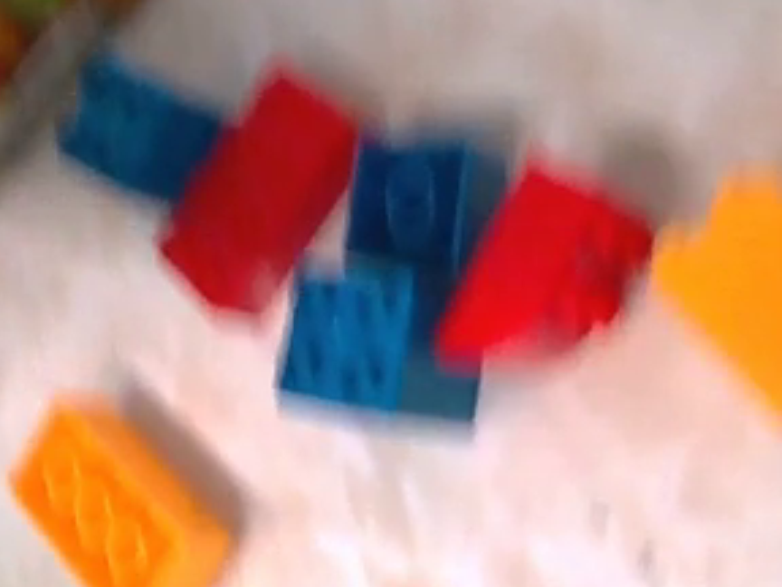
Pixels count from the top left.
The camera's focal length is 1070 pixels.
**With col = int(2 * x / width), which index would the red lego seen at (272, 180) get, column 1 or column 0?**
Column 0

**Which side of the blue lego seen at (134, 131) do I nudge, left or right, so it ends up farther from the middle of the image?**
Right

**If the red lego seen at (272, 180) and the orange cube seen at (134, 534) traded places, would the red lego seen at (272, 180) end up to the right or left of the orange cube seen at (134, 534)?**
Left

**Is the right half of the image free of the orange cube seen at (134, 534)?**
Yes

